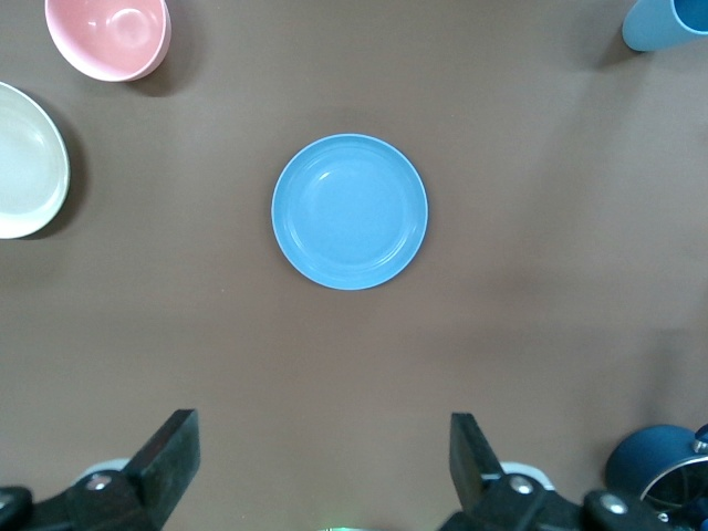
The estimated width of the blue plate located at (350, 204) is 20.2 centimetres.
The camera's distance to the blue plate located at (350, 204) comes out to 56.4 centimetres.
